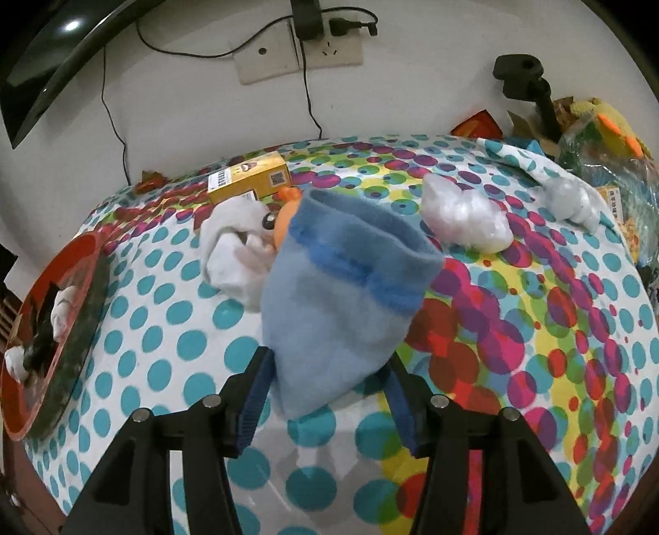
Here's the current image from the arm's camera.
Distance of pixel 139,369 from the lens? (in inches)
5.7in.

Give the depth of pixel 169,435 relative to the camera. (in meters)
0.060m.

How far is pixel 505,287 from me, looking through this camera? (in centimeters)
14.0cm.

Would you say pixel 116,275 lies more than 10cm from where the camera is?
Yep.

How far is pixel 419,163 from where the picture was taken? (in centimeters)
25.7cm.

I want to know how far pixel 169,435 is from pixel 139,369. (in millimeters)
123mm.

